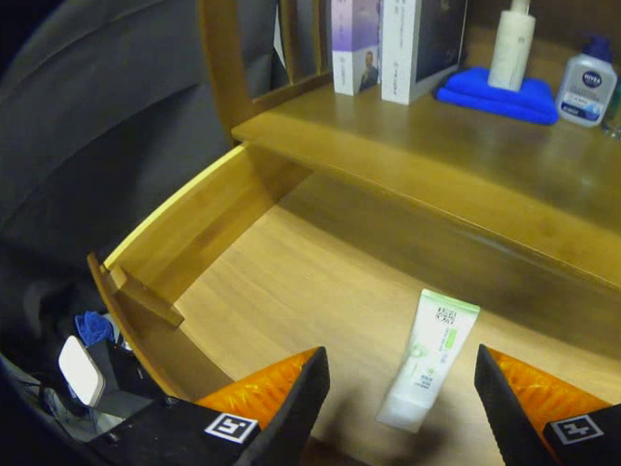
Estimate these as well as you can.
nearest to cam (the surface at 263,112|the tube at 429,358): The tube at 429,358.
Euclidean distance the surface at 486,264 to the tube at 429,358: 12.7 cm.
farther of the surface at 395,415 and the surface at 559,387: The surface at 395,415.
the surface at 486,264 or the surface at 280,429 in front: The surface at 280,429.
